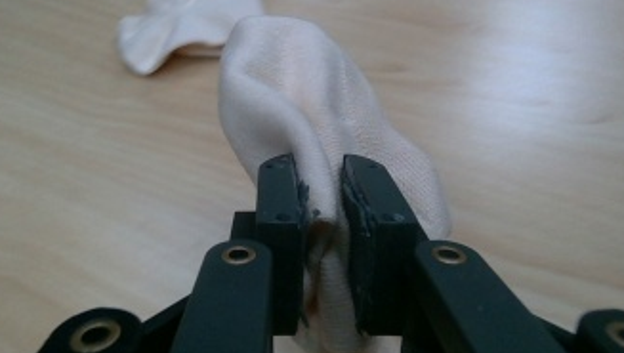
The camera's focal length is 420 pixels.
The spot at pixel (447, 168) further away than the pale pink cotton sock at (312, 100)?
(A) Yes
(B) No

A

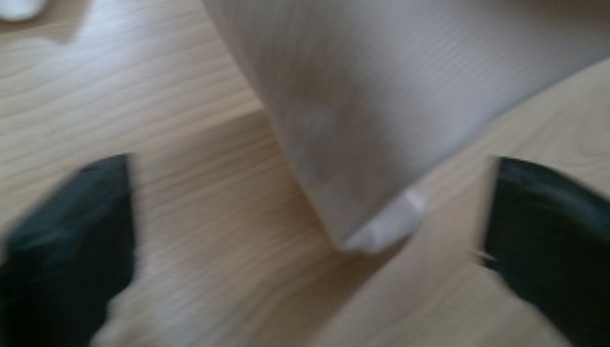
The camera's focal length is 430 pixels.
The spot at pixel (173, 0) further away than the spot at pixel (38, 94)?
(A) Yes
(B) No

A

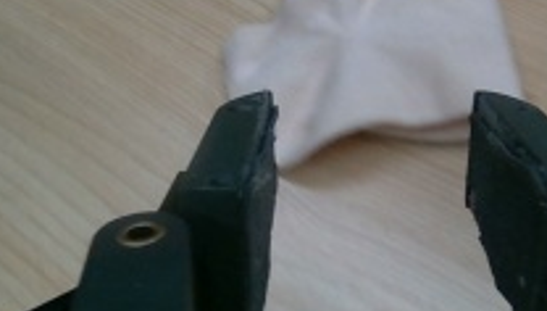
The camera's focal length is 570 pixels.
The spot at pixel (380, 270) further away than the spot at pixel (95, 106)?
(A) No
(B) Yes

A

